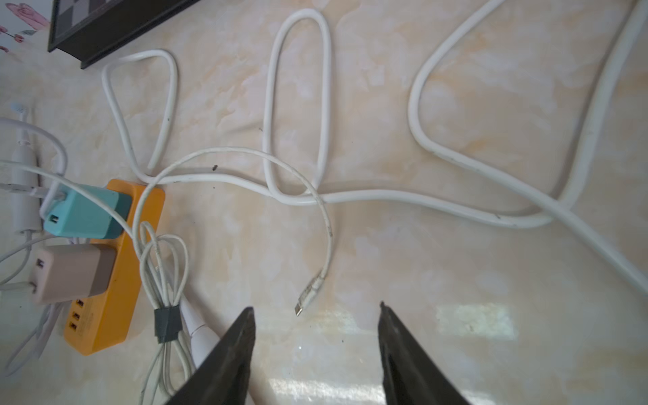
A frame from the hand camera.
(1) What's the distance to the small plug located at (311,293) from the camera position? Use a full sentence.
Solution: In this image, the depth of the small plug located at (311,293) is roughly 17.7 centimeters.
(2) Tell me how far into the scene the surface at (447,249) sits, measured from the camera. Use a full sentence.
Solution: The estimated depth of the surface at (447,249) from the camera is 15.3 centimeters.
(3) From the viewpoint of this shot, is the surface at (47,330) under 20 centimeters away? Answer yes or no.
Solution: No.
(4) What's the z-distance of the surface at (173,69) from the camera? Use a full sentence.
Solution: From the viewpoint of this photo, the surface at (173,69) is 26.7 centimeters away.
